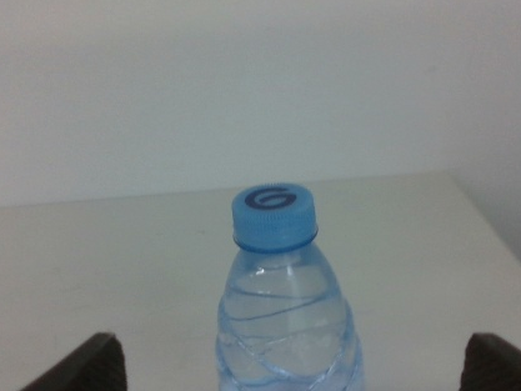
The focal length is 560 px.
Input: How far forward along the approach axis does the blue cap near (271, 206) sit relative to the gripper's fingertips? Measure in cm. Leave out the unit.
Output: 9.3
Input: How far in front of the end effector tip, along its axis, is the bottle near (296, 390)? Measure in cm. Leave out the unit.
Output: 8.1
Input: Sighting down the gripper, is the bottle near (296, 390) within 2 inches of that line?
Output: No.
